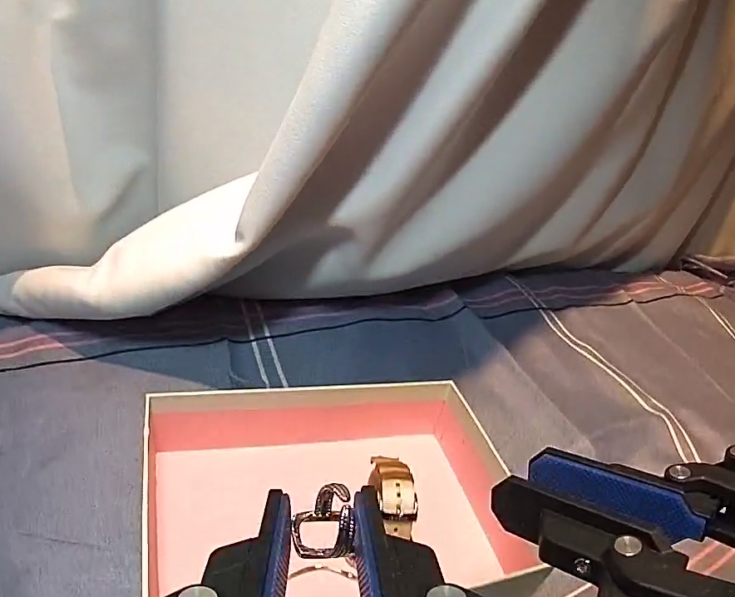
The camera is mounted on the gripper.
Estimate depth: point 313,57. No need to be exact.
Estimated at 243mm.
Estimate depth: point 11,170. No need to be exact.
Estimated at 319mm.
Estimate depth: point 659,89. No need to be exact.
Estimated at 429mm.
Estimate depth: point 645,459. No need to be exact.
Estimated at 344mm.
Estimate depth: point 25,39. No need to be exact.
Estimated at 272mm.
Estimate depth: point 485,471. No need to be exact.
Estimated at 290mm.
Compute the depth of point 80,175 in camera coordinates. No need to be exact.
Estimated at 369mm.
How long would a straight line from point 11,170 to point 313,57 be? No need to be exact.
Approximately 257mm.
